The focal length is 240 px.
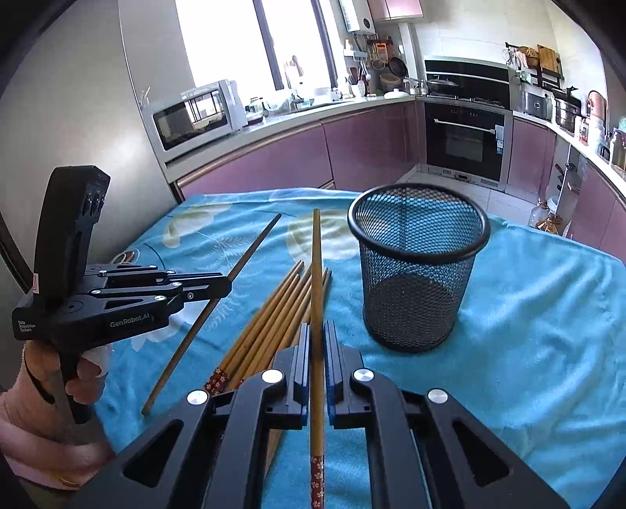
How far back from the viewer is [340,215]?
1.083 feet

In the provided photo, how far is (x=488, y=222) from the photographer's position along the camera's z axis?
115 mm

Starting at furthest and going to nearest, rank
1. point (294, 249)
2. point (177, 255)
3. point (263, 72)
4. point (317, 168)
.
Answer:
1. point (263, 72)
2. point (317, 168)
3. point (177, 255)
4. point (294, 249)

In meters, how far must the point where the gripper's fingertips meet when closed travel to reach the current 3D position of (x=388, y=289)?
0.051

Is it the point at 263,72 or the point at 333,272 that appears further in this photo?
the point at 263,72

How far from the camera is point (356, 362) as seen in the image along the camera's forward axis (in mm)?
90

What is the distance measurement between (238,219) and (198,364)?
0.257 metres

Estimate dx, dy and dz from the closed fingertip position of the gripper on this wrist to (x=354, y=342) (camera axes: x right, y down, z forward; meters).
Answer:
(0.032, 0.021, 0.058)

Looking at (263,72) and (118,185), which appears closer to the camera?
(118,185)

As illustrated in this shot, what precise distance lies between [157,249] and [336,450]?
0.433m

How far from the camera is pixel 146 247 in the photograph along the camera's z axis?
1.323 ft

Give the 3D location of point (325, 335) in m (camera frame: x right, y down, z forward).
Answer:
(0.005, 0.029, 0.107)

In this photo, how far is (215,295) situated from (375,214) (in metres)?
0.141

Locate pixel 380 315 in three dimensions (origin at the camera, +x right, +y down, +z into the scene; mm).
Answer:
(47, 31, 163)

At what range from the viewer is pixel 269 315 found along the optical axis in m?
0.222

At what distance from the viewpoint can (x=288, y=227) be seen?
1.094 ft

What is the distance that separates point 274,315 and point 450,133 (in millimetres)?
2309

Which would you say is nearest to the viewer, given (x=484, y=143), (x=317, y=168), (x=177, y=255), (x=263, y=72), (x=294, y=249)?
(x=294, y=249)

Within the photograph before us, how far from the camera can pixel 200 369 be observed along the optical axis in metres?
0.192

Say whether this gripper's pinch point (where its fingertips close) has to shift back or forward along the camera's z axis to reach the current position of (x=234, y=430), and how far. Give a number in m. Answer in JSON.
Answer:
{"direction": "back", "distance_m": 0.076}

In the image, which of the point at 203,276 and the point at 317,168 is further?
the point at 317,168

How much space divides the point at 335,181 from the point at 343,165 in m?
0.107

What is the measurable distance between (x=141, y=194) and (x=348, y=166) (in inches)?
42.78

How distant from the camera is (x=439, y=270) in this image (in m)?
0.113

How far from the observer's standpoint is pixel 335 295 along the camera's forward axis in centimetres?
23.0

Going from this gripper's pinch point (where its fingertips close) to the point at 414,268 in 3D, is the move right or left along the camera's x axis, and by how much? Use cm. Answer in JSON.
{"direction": "right", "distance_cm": 5.0}

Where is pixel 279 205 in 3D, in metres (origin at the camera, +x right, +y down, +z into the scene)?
(-0.058, -0.108, 0.385)
